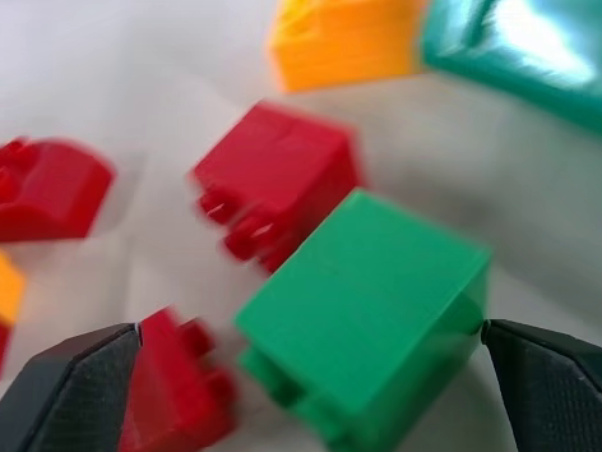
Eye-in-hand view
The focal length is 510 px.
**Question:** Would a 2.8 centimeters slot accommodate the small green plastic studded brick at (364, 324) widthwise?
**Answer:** No

